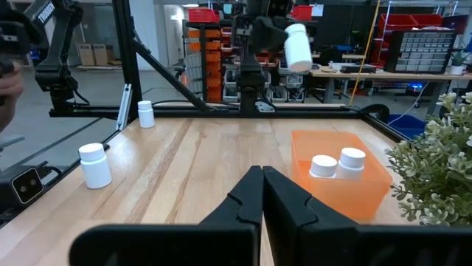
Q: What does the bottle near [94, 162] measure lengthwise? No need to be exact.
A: 7 cm
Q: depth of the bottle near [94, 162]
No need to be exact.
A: 37 cm
